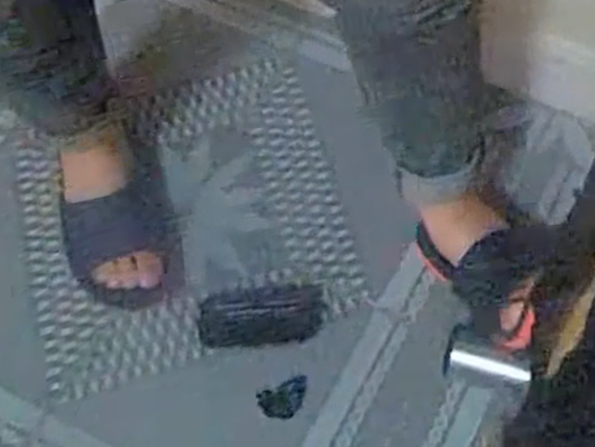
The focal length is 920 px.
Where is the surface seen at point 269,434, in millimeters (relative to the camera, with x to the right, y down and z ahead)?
(-25, 194, 873)

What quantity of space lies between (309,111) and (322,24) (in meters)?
0.109

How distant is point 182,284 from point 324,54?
297 millimetres

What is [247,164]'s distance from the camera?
0.989 meters

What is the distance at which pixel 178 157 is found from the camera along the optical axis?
99.8cm

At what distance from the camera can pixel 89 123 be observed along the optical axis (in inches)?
39.59

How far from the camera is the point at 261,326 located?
3.013ft

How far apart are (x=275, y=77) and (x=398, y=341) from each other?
0.325 meters

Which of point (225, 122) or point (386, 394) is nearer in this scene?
point (386, 394)

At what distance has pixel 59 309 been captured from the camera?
0.937 meters

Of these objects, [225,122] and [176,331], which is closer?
[176,331]

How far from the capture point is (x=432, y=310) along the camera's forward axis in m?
0.885

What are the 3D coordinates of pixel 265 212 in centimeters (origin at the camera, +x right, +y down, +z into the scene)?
(-3.2, -1.2, 96.6)

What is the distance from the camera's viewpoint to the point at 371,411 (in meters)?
0.867

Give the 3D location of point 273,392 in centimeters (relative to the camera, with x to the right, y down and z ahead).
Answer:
(-2.2, 15.9, 88.8)

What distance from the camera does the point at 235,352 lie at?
2.980 ft

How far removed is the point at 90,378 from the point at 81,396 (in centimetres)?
1.8

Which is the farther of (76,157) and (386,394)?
(76,157)

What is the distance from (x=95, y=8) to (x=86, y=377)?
0.410 meters

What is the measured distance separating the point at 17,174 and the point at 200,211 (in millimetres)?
210

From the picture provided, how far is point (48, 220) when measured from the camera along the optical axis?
3.272ft
